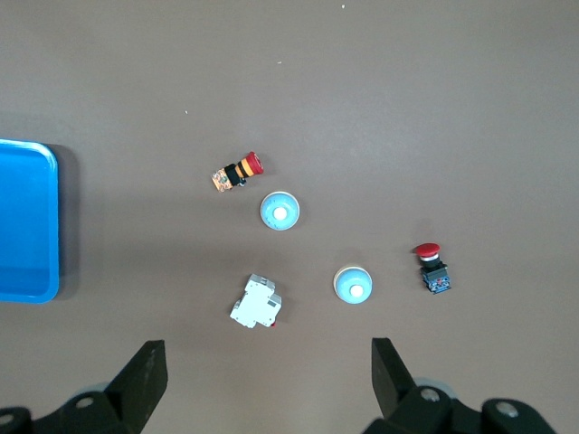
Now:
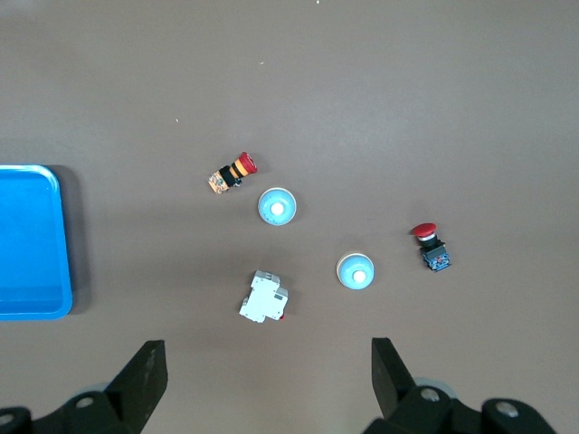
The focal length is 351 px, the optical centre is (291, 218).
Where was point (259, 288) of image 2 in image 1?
[252, 293]
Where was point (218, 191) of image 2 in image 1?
[221, 189]
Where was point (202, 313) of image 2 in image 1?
[191, 312]
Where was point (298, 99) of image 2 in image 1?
[312, 103]
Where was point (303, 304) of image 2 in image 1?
[296, 313]
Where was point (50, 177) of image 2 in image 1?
[48, 157]
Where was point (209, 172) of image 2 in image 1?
[214, 168]
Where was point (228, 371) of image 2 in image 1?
[212, 373]
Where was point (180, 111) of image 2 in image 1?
[190, 103]
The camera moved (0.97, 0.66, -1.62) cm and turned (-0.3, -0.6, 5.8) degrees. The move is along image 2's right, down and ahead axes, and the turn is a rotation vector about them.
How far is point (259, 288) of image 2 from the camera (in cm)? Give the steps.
In image 1: (252, 293)
Lens distortion: small
Without the rotation = (252, 293) rotated by (0.3, 0.6, -5.8) degrees = (263, 294)
Parallax in y = 294 − 288 = 6 px, too small to triangulate
Depth by eye ≈ 58.5 cm
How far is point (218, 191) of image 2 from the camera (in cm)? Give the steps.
In image 1: (221, 189)
Lens distortion: small
Without the rotation = (221, 189) rotated by (0.3, 0.6, -5.8) degrees = (222, 194)
Parallax in x = 222 − 218 = 4 px, too small to triangulate
Depth by eye ≈ 56.7 cm
